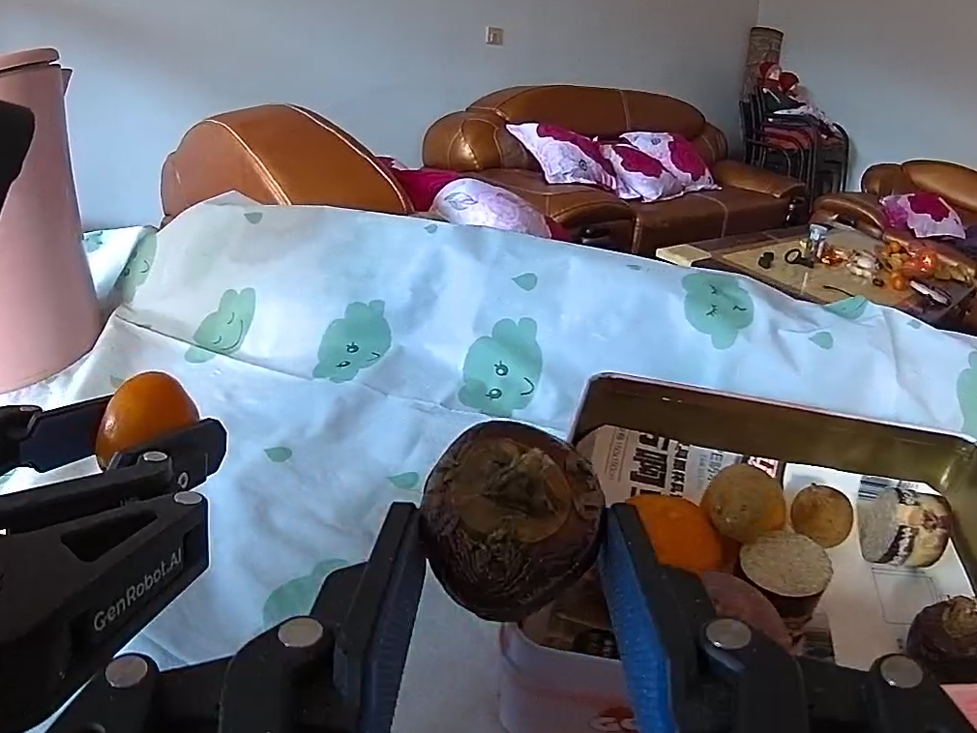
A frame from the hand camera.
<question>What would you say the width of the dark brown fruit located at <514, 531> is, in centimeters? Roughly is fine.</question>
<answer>4 cm.</answer>
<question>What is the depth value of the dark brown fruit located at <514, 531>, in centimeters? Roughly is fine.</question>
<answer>11 cm.</answer>
